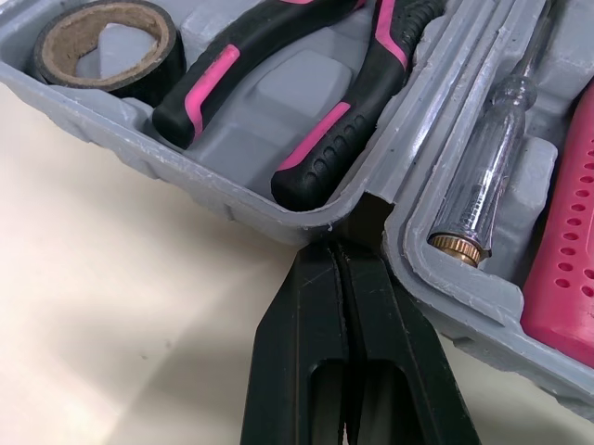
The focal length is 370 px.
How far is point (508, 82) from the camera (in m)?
0.110
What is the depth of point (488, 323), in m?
0.071
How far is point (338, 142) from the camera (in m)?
0.093
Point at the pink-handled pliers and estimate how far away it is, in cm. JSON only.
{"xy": [305, 140], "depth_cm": 9.4}
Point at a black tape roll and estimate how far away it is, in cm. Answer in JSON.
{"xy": [159, 57], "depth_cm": 10.6}
